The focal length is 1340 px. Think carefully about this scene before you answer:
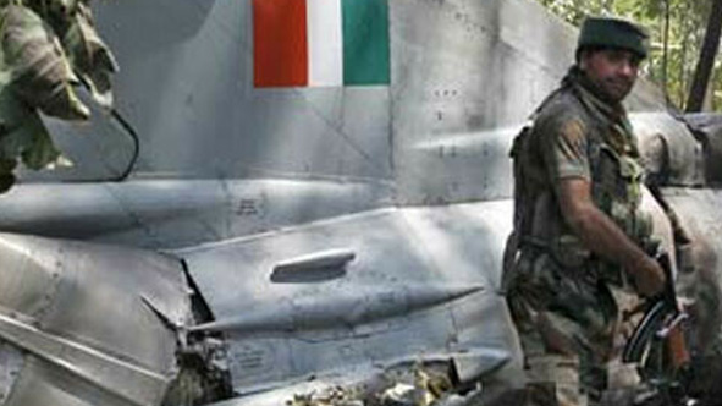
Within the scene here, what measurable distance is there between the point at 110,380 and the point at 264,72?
127cm

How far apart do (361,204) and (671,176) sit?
1.56m

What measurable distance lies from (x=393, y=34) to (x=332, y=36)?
0.31 m

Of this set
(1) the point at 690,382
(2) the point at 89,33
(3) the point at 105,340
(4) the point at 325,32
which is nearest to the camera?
(2) the point at 89,33

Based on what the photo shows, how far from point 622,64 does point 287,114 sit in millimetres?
1129

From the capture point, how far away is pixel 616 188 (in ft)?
14.2

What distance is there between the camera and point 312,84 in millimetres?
4642

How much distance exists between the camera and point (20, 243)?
3761 mm

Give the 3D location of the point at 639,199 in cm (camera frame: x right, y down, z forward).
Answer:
(92, -1, 443)

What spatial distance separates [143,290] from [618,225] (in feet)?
5.01

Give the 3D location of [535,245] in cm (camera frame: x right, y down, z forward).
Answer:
(56, 14, 431)

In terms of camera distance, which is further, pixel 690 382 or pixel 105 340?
pixel 690 382

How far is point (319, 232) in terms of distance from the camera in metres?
4.59

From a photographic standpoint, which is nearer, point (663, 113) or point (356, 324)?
point (356, 324)

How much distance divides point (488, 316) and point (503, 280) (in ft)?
1.14

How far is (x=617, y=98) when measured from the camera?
14.4 ft

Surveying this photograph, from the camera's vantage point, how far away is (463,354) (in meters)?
4.53

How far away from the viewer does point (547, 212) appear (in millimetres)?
4303

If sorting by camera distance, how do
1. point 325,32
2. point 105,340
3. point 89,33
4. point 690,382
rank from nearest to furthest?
1. point 89,33
2. point 105,340
3. point 325,32
4. point 690,382

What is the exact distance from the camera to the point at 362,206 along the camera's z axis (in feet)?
15.8

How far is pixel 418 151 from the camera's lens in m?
5.02

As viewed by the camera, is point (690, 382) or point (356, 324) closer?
point (356, 324)

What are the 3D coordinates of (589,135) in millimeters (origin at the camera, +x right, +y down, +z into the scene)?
(718, -213, 4240)
